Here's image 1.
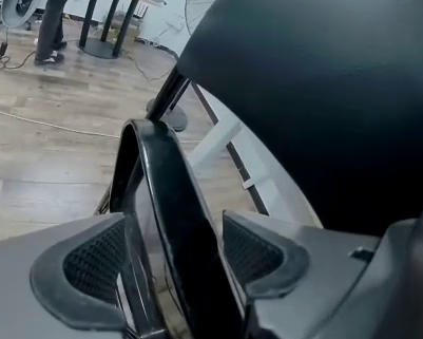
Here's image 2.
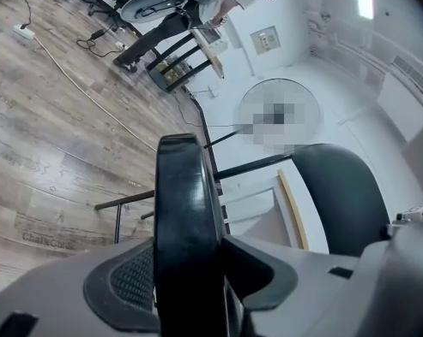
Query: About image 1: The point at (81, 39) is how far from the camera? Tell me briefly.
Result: Approximately 967 mm.
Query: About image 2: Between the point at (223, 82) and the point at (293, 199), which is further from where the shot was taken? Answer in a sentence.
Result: The point at (223, 82) is farther.
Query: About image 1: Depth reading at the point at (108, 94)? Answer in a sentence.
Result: It's 1019 mm away.
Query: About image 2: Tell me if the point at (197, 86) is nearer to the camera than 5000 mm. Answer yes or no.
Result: yes
